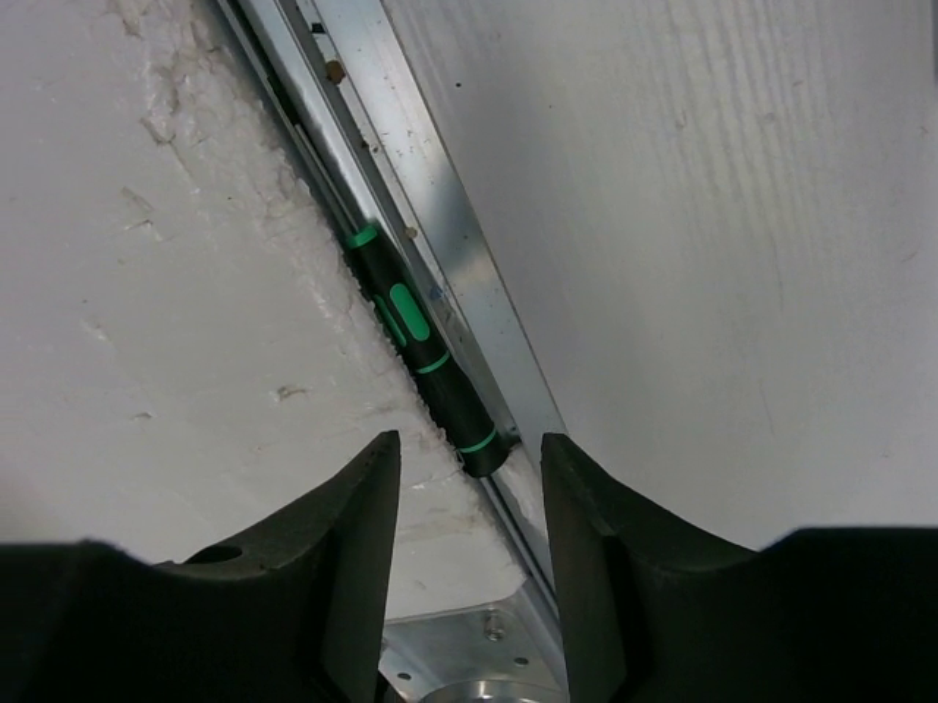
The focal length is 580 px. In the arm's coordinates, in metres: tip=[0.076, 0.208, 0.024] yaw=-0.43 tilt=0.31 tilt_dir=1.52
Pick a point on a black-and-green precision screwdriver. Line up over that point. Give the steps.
Black-and-green precision screwdriver: pixel (418, 344)
Where the gripper would land: (484, 359)
Gap right in the picture ≈ -0.021 m
Gap up in the picture ≈ 0.005 m
Picture right, in the arm's axes = (cos(yaw), sin(yaw)) = (cos(-0.43), sin(-0.43)) = (0.909, -0.417)
Picture up, in the arm's axes = (-sin(yaw), cos(yaw)) = (0.417, 0.909)
Move = gap right × picture right + gap up × picture up = -0.021 × (0.909, -0.417) + 0.005 × (0.417, 0.909) = (-0.017, 0.013) m
Goal = tip + move = (0.076, 0.208) + (-0.017, 0.013) = (0.059, 0.221) m
Length of the move = √((-0.017)² + 0.013²) = 0.021 m
Lined up to begin with (within 0.02 m)? 0.021 ≥ 0.02, so no
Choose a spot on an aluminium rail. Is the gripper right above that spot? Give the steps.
Aluminium rail: pixel (441, 176)
Where the gripper would land: (484, 359)
Gap right in the picture ≈ -0.011 m
Gap up in the picture ≈ 0.058 m
Picture right, in the arm's axes = (cos(yaw), sin(yaw)) = (cos(-0.43), sin(-0.43)) = (0.909, -0.417)
Picture up, in the arm's axes = (-sin(yaw), cos(yaw)) = (0.417, 0.909)
Move = gap right × picture right + gap up × picture up = -0.011 × (0.909, -0.417) + 0.058 × (0.417, 0.909) = (0.014, 0.057) m
Goal = tip + move = (0.076, 0.208) + (0.014, 0.057) = (0.090, 0.265) m
Length of the move = √(0.014² + 0.057²) = 0.059 m
Lined up (within 0.02 m)? 0.059 ≥ 0.02, so no
